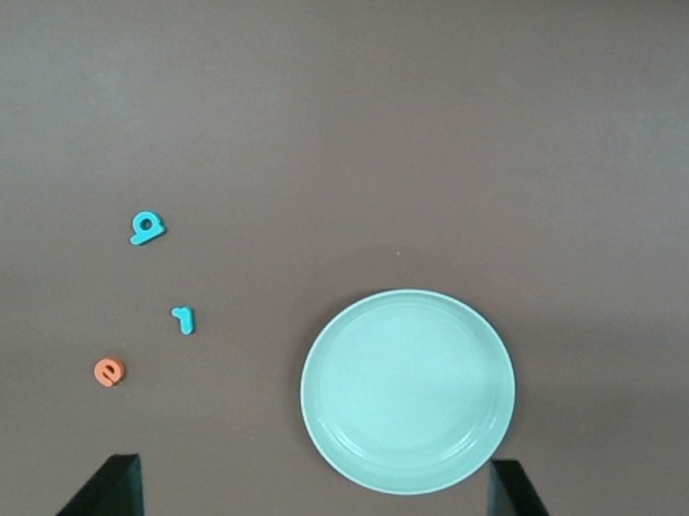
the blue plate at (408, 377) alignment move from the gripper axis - 6.1 centimeters to the right, 10.1 centimeters down
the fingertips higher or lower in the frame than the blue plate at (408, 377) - lower
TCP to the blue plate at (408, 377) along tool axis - 39.1 centimeters
